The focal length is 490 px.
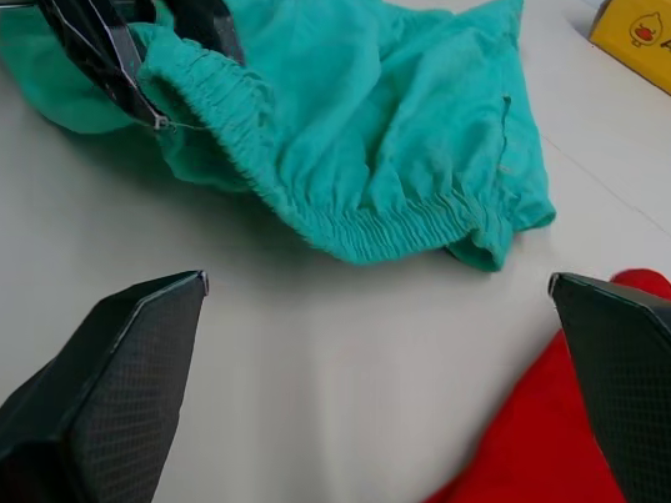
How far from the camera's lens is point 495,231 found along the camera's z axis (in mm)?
227

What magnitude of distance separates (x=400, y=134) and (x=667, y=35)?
1.410ft

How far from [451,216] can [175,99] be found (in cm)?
12.0

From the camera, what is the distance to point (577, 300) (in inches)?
3.56

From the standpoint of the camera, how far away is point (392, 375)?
0.616 ft

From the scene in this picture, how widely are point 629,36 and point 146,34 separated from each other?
0.538 m

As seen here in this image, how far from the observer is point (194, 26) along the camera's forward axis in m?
0.201

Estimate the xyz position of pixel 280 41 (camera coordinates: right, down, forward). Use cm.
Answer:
(-2.9, -11.3, 26.7)

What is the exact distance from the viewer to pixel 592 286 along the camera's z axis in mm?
85

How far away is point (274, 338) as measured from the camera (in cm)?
18.8

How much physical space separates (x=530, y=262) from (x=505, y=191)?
0.039 metres

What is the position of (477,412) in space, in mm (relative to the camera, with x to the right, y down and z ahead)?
(55, 62, 184)

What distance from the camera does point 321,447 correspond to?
16.4cm

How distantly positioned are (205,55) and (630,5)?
0.532 metres

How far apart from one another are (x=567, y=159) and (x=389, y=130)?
17.4cm

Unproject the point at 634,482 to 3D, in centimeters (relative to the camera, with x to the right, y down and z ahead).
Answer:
(4.4, 3.4, 7.0)

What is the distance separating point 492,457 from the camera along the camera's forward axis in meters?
0.168

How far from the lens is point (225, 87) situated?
0.514 ft

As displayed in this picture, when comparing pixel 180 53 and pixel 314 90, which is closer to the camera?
pixel 180 53

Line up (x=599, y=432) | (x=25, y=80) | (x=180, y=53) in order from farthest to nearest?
(x=25, y=80) → (x=180, y=53) → (x=599, y=432)

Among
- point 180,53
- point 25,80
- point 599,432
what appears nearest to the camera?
point 599,432

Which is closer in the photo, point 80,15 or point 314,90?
point 80,15

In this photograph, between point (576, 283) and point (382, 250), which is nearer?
point (576, 283)
